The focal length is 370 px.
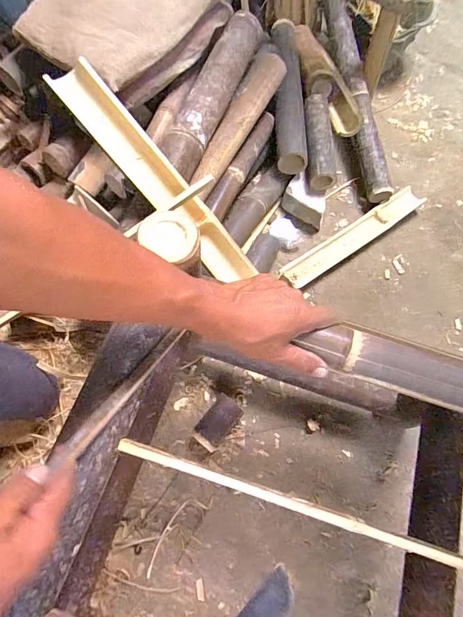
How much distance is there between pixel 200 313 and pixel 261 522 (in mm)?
548

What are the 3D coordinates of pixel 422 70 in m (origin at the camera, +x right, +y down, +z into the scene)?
(0.590, -0.734, 1.155)

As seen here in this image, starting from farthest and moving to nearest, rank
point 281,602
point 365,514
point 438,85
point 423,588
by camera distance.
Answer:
point 438,85
point 365,514
point 423,588
point 281,602

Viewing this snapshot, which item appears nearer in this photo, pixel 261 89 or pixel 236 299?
pixel 236 299

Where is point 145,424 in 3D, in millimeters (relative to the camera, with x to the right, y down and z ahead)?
(-125, 169, 546)

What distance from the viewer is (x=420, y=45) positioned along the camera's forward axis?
1.181 m

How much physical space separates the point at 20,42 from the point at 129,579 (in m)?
1.123

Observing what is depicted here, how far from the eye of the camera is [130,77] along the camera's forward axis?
2.456 ft

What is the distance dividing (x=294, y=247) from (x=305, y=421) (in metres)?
0.417

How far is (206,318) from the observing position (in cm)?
35.2

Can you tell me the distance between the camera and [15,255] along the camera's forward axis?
0.761 ft

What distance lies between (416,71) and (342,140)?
1.529 feet

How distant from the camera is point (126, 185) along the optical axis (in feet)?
2.692

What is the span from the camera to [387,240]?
0.947 metres

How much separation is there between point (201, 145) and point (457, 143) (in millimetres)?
776

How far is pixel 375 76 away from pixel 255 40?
423 millimetres

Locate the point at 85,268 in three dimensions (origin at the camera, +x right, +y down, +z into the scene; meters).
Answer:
(-0.103, -0.028, 0.264)

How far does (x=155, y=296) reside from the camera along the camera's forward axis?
0.312 metres

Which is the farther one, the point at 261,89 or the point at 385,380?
the point at 261,89

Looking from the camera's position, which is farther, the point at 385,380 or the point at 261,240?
the point at 261,240

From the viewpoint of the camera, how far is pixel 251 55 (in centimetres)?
86.7

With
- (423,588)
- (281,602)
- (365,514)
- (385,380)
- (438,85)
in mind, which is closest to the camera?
(281,602)

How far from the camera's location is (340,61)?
3.273 feet
